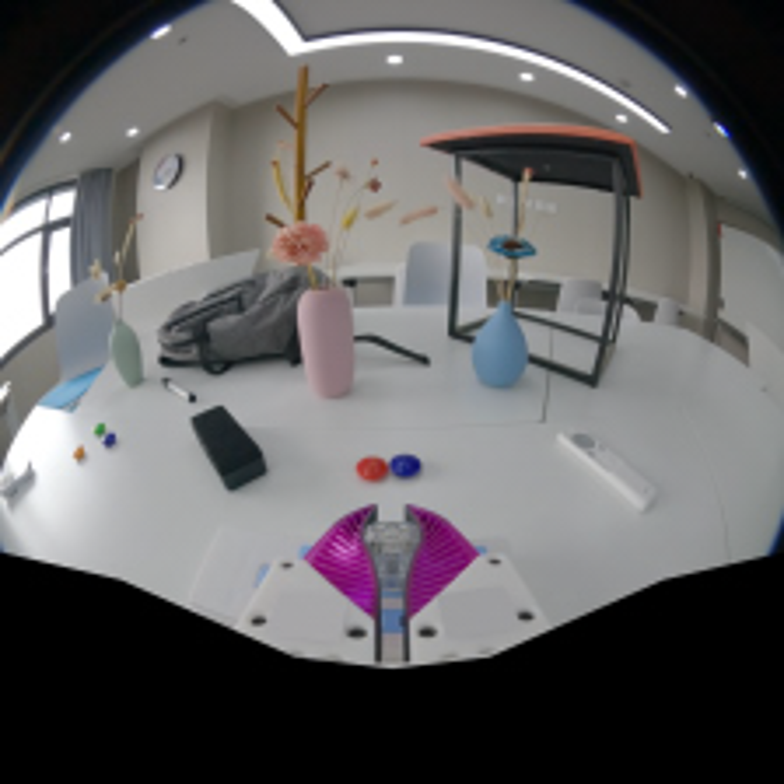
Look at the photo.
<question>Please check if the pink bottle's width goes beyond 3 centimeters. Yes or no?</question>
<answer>yes</answer>
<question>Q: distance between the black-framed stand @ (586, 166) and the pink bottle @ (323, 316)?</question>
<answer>approx. 55.6 centimeters</answer>
